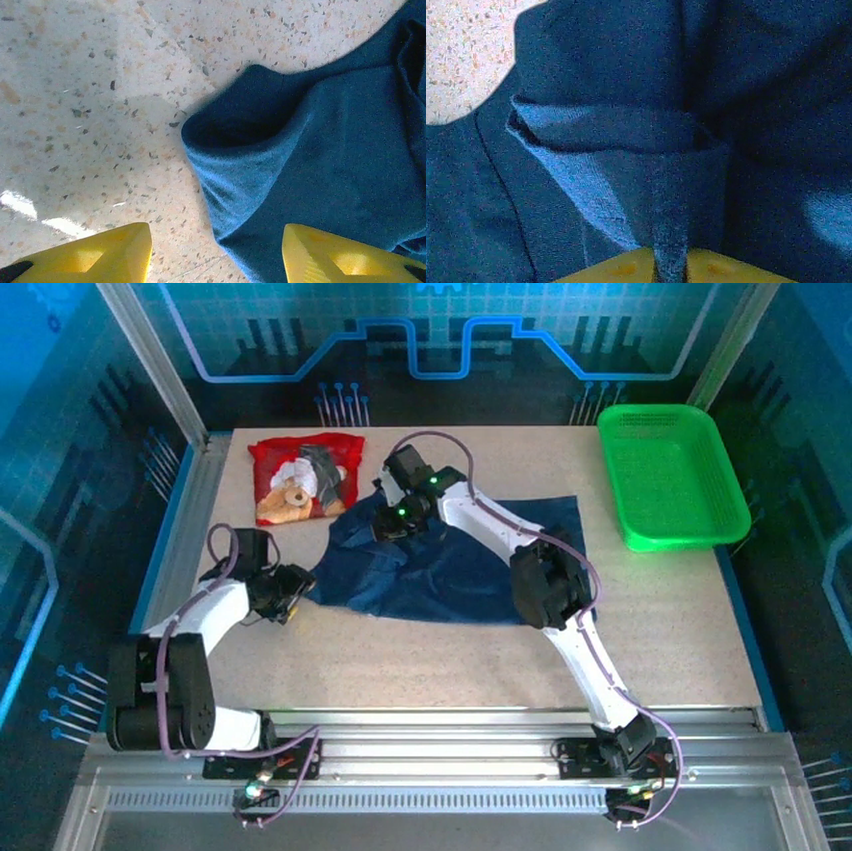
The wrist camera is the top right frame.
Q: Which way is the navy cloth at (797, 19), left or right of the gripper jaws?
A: right
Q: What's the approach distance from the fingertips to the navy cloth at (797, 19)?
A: approx. 5.1 cm
